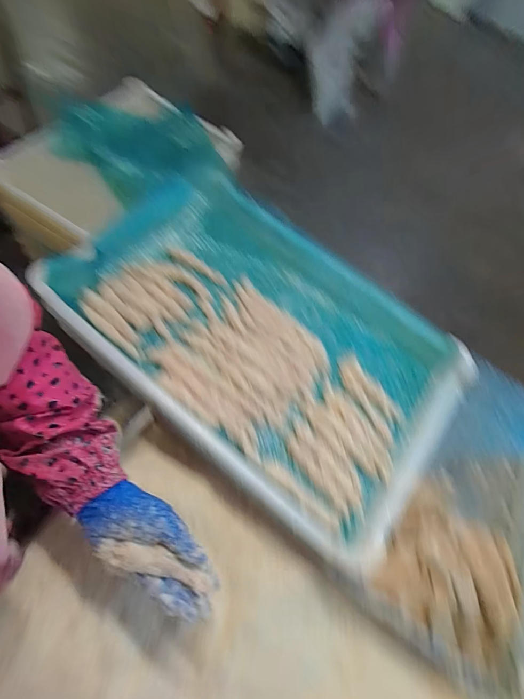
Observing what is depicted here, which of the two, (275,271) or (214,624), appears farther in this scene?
(275,271)

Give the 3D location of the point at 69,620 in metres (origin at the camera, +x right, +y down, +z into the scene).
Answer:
(-0.206, 0.290, 0.380)

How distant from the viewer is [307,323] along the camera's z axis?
0.646m

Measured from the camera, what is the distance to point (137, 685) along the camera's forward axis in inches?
14.98

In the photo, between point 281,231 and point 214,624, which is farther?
point 281,231

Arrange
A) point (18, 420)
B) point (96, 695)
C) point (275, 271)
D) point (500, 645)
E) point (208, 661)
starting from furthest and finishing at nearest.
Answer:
1. point (275, 271)
2. point (500, 645)
3. point (208, 661)
4. point (96, 695)
5. point (18, 420)

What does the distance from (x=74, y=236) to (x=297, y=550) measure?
2.908 ft

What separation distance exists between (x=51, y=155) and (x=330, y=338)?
1.015 m

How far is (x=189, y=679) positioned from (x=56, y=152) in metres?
1.273

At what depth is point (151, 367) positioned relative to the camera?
1.682 ft

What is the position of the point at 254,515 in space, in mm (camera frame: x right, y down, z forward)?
(-10, 220, 473)

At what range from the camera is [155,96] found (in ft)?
4.049

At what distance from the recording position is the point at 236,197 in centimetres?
67.6

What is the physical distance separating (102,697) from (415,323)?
637 millimetres

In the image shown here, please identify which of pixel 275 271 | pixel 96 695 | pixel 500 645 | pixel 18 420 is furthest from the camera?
pixel 275 271

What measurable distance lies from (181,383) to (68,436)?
0.604ft

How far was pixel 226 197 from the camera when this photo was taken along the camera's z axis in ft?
2.202

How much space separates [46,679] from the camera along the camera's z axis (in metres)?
0.354

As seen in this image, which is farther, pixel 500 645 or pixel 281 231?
pixel 281 231

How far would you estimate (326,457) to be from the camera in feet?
1.668

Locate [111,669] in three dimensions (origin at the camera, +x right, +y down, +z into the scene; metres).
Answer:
(-0.161, 0.341, 0.379)

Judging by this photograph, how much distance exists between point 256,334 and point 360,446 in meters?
0.232

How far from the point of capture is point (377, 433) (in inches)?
21.00
